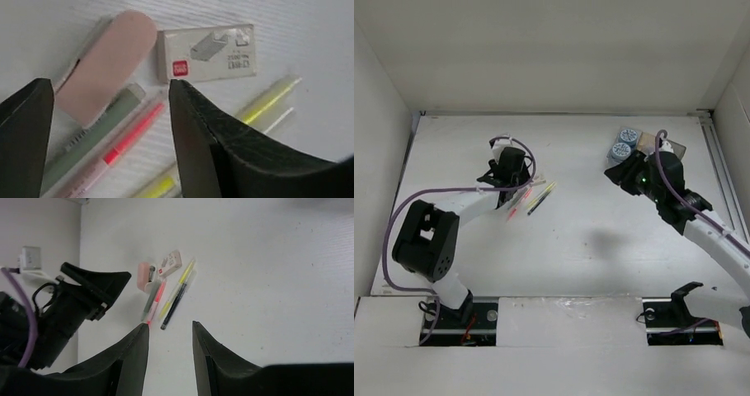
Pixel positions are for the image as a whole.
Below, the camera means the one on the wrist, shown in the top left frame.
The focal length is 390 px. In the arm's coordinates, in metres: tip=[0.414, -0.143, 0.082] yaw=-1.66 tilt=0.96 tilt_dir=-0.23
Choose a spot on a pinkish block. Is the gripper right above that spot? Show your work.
Pinkish block: at (112, 62)
Spot straight below the gripper: (96, 83)
Error right in the picture ≈ 0.007 m
Error up in the picture ≈ 0.010 m
Picture right, in the arm's axes = (cos(yaw), sin(yaw)) = (cos(-1.66), sin(-1.66)) = (-0.089, -0.996)
Picture up, in the arm's axes = (-sin(yaw), cos(yaw)) = (0.996, -0.089)
Move = error right * picture right + error up * picture up = 0.007 * (-0.089, -0.996) + 0.010 * (0.996, -0.089) = (0.009, -0.008) m
Target = tip + move = (0.414, -0.143) + (0.009, -0.008) = (0.423, -0.151) m
Length of the move = sqrt(0.009^2 + (-0.008)^2) = 0.012 m
Lined up (within 0.02 m)? 0.012 < 0.02, so yes
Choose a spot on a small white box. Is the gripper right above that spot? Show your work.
Small white box: at (208, 53)
Spot straight below the gripper: (96, 83)
Error right in the picture ≈ 0.064 m
Error up in the picture ≈ 0.016 m
Picture right, in the arm's axes = (cos(yaw), sin(yaw)) = (cos(-1.66), sin(-1.66)) = (-0.089, -0.996)
Picture up, in the arm's axes = (-sin(yaw), cos(yaw)) = (0.996, -0.089)
Move = error right * picture right + error up * picture up = 0.064 * (-0.089, -0.996) + 0.016 * (0.996, -0.089) = (0.010, -0.065) m
Target = tip + move = (0.414, -0.143) + (0.010, -0.065) = (0.424, -0.208) m
Length of the move = sqrt(0.010^2 + (-0.065)^2) = 0.066 m
Lined up (within 0.02 m)? 0.066 >= 0.02, so no
